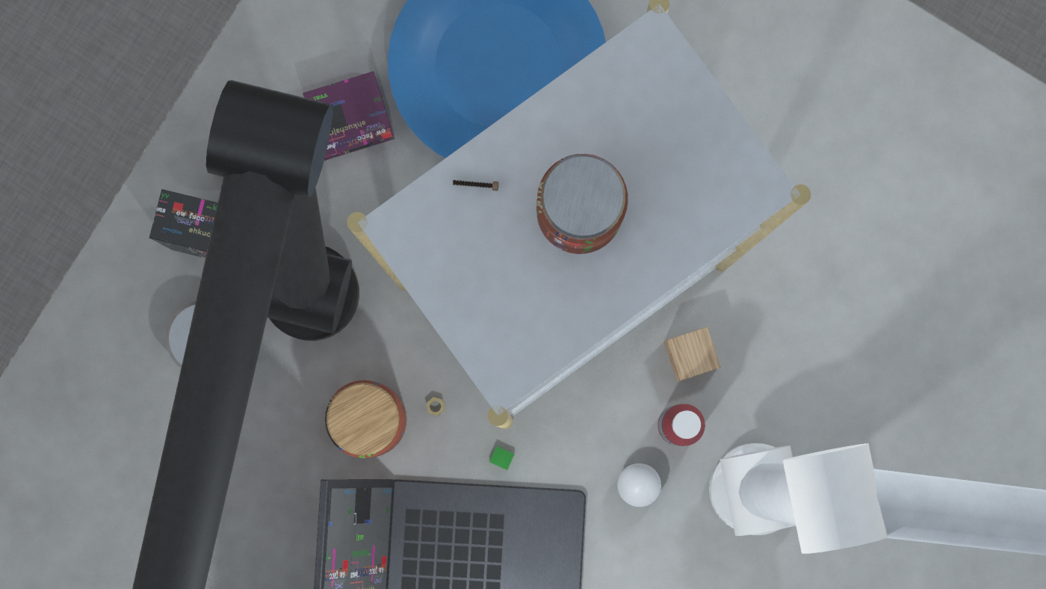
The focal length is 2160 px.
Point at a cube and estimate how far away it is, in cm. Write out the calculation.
Pixel: (692, 354)
Edge pixels: (670, 361), (713, 347)
Apparent size = sqrt((713 - 670)^2 + (361 - 347)^2) = 45 px
Physical size: about 5.1 cm
Distance = focal length * physical size / apparent size = 2160 * 5.1 / 45 = 244.8 cm
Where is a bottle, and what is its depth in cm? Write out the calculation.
Pixel: (681, 424)
Edge pixels: (681, 404), (681, 445)
Apparent size = 445 - 404 = 41 px
Physical size: about 4.5 cm
Distance = focal length * physical size / apparent size = 2160 * 4.5 / 41 = 237.1 cm
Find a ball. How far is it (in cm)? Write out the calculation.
Pixel: (639, 485)
Edge pixels: (639, 463), (639, 506)
Apparent size = 506 - 463 = 43 px
Physical size: about 4.7 cm
Distance = focal length * physical size / apparent size = 2160 * 4.7 / 43 = 236.1 cm
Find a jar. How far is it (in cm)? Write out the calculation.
Pixel: (365, 418)
Edge pixels: (325, 419), (406, 419)
Apparent size = 406 - 325 = 81 px
Physical size: about 8.9 cm
Distance = focal length * physical size / apparent size = 2160 * 8.9 / 81 = 237.3 cm
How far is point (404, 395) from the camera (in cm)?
245.5
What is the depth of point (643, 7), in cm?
248.4
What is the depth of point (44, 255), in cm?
328.3
